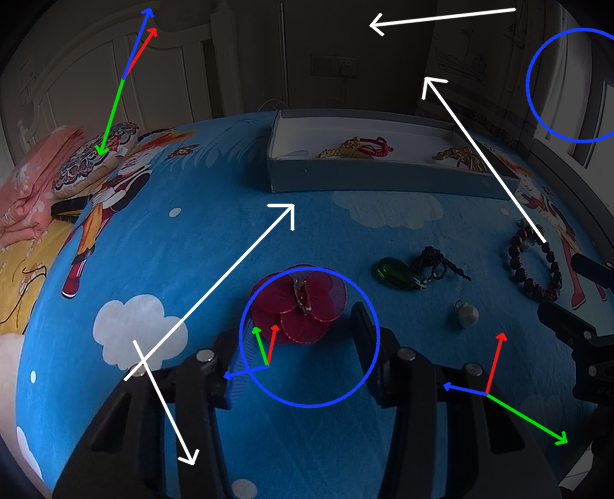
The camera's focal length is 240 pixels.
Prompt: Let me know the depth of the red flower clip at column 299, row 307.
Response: 4.2 in

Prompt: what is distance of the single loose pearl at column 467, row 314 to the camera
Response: 4.4 in

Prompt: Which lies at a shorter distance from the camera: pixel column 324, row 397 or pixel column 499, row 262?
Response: Pixel column 324, row 397

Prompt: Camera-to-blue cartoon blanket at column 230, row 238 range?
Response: 6.6 in

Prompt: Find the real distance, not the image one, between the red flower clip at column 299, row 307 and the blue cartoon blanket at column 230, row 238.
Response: 3.4 in

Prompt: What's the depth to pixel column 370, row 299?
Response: 5.3 in

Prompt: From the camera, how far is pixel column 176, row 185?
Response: 8.7 in

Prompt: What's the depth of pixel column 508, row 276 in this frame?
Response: 5.5 in

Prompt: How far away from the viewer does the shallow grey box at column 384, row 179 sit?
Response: 7.6 in

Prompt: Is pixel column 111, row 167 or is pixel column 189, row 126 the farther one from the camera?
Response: Pixel column 111, row 167

